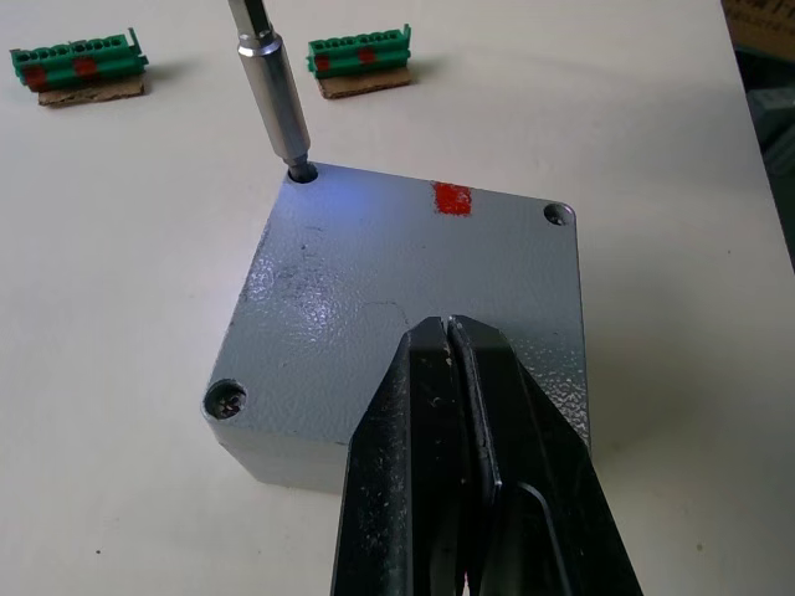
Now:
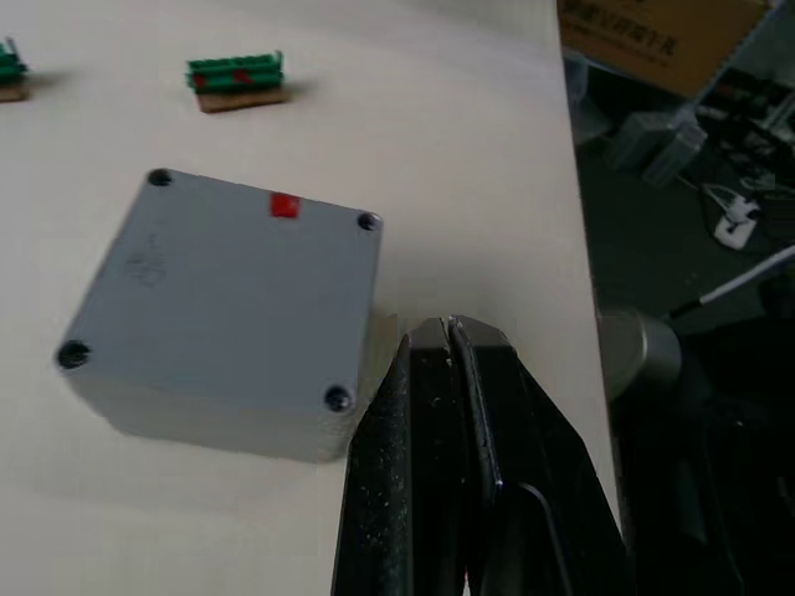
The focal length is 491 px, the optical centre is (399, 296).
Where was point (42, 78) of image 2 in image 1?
[162, 70]
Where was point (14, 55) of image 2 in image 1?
[134, 46]
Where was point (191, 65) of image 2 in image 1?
[314, 46]
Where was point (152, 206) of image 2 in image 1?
[297, 208]
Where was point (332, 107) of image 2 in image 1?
[464, 88]
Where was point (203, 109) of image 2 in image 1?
[325, 95]
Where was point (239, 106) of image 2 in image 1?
[363, 90]
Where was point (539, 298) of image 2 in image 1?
[732, 312]
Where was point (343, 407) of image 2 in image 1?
hidden
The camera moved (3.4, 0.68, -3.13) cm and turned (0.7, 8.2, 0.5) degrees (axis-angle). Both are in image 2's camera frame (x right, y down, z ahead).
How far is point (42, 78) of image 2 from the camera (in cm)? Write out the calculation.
Match in image 1: (162, 70)
Lens distortion: small
Corrected for the turn = (162, 70) rotated by (-0.7, -8.2, -0.5) degrees = (68, 61)
Parallax in x = 68 − 42 = 26 px
Pixels from centre = 68 − 399 = -331 px
Depth = (focal length × move right − pixels from centre × move ahead) ÷ parallax = (491 × 3.4 − (-331) × (-3.13)) ÷ 26 = (1669.4 − 1036.03) ÷ 26 = 633.37 ÷ 26 = 24.4 cm
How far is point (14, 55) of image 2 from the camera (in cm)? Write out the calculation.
Match in image 1: (134, 46)
Lens distortion: small
Corrected for the turn = (134, 46) rotated by (-0.7, -8.2, -0.5) degrees = (35, 33)
Parallax in y = 33 − 55 = -22 px
Pixels from centre = 33 − 296 = -263 px
Depth = (focal length × move down − pixels from centre × move ahead) ÷ parallax = (491 × 0.68 − (-263) × (-3.13)) ÷ (-22) = (333.88 − 823.19) ÷ (-22) = -489.31 ÷ (-22) = 22.2 cm
